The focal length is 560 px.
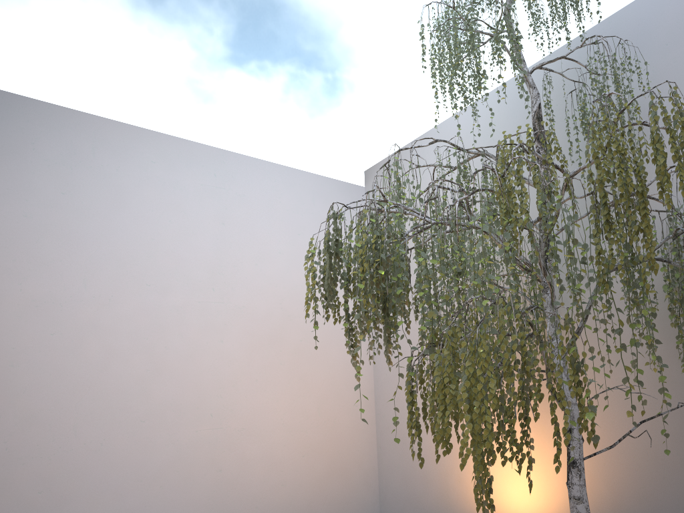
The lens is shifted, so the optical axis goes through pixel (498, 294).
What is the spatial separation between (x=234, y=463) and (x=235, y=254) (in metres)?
1.50

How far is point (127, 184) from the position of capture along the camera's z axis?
12.2ft

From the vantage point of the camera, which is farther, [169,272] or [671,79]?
[169,272]

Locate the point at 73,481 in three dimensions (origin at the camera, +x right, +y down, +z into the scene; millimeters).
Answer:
(-2400, 1059, 3183)

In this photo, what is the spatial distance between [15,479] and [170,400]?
2.74ft

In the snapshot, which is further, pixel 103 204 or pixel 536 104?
pixel 103 204

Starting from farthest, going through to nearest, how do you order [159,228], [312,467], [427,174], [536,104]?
[427,174]
[312,467]
[159,228]
[536,104]

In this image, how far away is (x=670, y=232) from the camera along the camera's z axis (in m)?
2.73

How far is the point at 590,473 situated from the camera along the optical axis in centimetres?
331

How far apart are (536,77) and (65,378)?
3.45 m

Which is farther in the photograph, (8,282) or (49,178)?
(49,178)

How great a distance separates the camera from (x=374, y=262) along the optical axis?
7.65 feet

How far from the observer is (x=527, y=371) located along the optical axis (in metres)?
1.78

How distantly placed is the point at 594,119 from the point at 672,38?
621 millimetres

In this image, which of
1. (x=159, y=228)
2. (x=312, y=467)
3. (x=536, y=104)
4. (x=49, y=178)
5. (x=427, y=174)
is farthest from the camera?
(x=427, y=174)

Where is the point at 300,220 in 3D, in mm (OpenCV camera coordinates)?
(-1653, -613, 4628)

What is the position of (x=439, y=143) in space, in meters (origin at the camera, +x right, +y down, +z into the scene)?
(-0.52, -1.22, 4.54)

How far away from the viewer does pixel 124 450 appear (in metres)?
3.39

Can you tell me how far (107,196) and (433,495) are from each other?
3.03 metres

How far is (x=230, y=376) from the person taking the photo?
12.9ft

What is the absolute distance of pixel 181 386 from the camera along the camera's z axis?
3701 mm

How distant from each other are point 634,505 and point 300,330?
2.81 meters

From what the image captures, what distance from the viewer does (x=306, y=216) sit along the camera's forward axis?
4.68 meters
